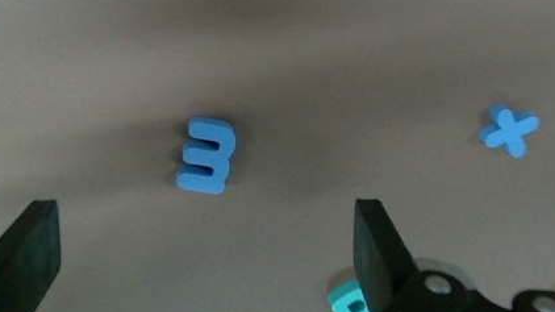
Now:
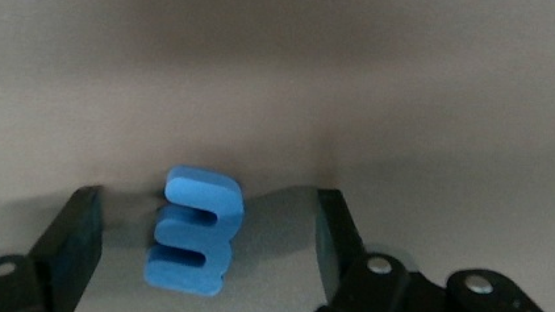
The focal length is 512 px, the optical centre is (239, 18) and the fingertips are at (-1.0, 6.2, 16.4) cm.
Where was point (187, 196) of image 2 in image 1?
[201, 133]
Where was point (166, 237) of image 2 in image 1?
[188, 157]
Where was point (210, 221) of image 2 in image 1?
[216, 148]
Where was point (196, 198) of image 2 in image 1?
[207, 134]
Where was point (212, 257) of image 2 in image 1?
[218, 169]
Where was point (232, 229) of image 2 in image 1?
[229, 151]
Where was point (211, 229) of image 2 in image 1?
[217, 152]
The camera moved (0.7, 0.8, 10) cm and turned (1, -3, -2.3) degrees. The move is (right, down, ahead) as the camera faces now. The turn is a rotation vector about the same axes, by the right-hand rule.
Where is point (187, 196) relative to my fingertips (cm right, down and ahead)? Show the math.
Same point in image 1: (201, 133)
Lens distortion: small
With the camera's turn undone = (201, 133) rotated by (-1, 3, 2.3) degrees = (223, 141)
Parallax in y = 141 − 196 = -55 px
Pixels from centre = 141 − 18 = 123 px
Depth = (focal length × move down − pixels from centre × move ahead) ÷ parallax = (512 × 0.8 − 123 × 10) ÷ (-55) = (409.6 − 1230) ÷ (-55) = -820.4 ÷ (-55) = 14.9 cm
Right of the camera = (x − centre x) × depth ÷ focal length = (187 − 239) × 14.9 ÷ 512 = -1.5 cm
Down from the camera = (y − centre y) × depth ÷ focal length = (196 − 18) × 14.9 ÷ 512 = 5.2 cm
From the fingertips = (right, down, depth) − fingertips = (-1.5, 5.2, 14.9) − (-1.0, 6.2, 16.4) = (-0.5, -1.0, -1.5) cm
Between the fingers? maybe
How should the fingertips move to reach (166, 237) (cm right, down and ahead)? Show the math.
Same point in image 1: (188, 157)
Lens distortion: small
With the camera's turn undone = (188, 157) rotated by (-1, 3, 2.3) degrees = (209, 164)
Parallax in y = 164 − 237 = -73 px
Pixels from centre = 164 − 18 = 146 px
Depth = (focal length × move down − pixels from centre × move ahead) ÷ parallax = (512 × 0.8 − 146 × 10) ÷ (-73) = (409.6 − 1460) ÷ (-73) = -1050.4 ÷ (-73) = 14.4 cm
Right of the camera = (x − centre x) × depth ÷ focal length = (166 − 239) × 14.4 ÷ 512 = -2.1 cm
Down from the camera = (y − centre y) × depth ÷ focal length = (237 − 18) × 14.4 ÷ 512 = 6.2 cm
From the fingertips = (right, down, depth) − fingertips = (-2.1, 6.2, 14.4) − (-1.0, 6.2, 16.4) = (-1.1, 0.0, -2.0) cm
Between the fingers? yes
